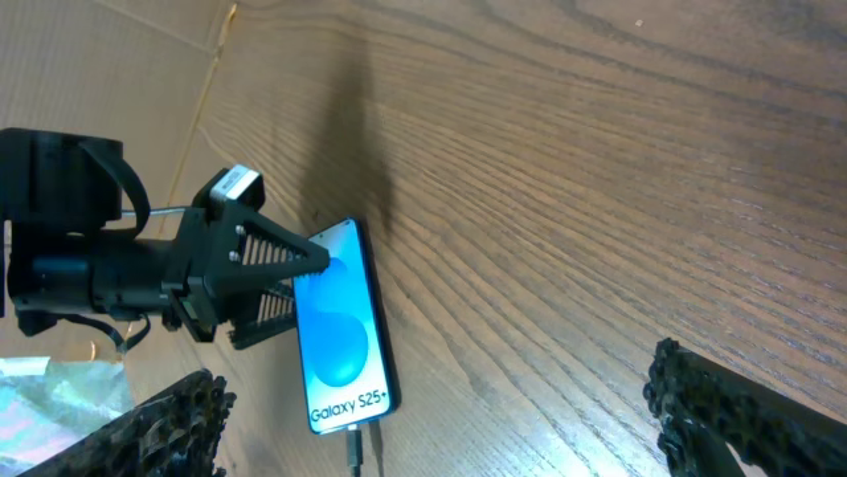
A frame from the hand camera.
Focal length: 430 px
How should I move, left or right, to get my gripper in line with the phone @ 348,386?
For the phone @ 348,386, it's left.

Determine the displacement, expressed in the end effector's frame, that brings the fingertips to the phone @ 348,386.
The gripper should go 5.2 cm to the left, 15.6 cm down and 16.5 cm forward.

